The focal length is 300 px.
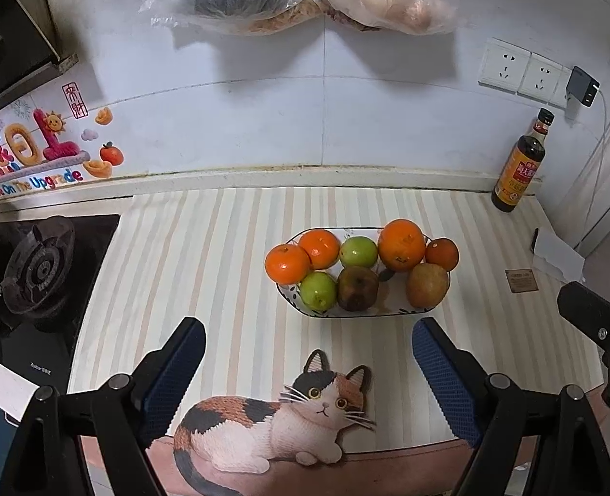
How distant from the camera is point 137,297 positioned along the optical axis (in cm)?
45.1

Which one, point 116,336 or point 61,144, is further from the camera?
point 61,144

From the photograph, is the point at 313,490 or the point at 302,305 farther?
the point at 302,305

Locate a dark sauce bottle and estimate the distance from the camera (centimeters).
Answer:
(520, 166), 45.1 centimeters

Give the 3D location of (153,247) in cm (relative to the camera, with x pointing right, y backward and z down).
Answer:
(-28.8, -51.0, 0.1)

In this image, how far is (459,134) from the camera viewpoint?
47.7cm

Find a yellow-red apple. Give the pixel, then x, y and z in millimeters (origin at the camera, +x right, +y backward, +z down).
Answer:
(426, 284), at (165, -377, 51)

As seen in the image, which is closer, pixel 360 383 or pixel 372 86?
pixel 360 383

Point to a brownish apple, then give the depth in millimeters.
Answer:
(357, 288), 382 millimeters

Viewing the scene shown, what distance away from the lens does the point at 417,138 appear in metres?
0.496

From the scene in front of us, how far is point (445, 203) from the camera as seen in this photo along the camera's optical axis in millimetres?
558

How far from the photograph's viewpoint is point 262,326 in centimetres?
42.7

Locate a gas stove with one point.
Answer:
(40, 270)

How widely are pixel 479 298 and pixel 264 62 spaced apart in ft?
1.694

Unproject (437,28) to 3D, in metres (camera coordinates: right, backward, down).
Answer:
(0.153, -0.247, -0.253)

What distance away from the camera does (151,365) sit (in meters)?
0.080

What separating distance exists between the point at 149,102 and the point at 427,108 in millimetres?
488

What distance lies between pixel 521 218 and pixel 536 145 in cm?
18.4

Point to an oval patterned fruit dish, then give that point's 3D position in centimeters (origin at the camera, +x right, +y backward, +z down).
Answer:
(356, 314), at (7.2, -40.4, 9.4)

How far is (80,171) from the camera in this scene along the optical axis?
0.538 metres

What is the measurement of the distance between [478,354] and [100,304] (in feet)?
2.124

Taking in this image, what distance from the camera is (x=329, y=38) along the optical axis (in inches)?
13.70
